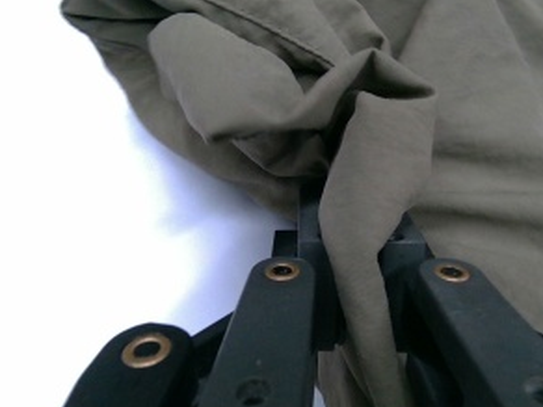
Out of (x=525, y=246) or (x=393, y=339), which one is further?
(x=525, y=246)

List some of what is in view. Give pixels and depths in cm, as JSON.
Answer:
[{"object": "olive cloth", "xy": [367, 212], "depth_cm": 8.0}]

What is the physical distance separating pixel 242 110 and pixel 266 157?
1.6 centimetres

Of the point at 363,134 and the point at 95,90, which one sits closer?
the point at 363,134

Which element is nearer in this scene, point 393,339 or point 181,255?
point 393,339

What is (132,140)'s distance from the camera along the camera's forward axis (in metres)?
0.16

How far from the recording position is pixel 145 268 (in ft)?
0.45

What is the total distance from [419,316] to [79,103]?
15.3 cm

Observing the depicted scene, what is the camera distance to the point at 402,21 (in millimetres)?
168

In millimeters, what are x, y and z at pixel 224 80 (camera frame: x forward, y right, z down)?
(91, -10, -27)

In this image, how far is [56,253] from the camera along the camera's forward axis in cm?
13.8

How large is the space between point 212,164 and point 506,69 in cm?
13.1

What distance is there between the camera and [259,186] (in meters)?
0.11

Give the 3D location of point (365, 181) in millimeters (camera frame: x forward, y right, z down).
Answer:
(83, 20, -5)

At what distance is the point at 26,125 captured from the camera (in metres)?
0.16

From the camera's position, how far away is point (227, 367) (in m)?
0.05

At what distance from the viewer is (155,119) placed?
12.3 centimetres

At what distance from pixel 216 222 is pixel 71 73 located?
3.58 inches
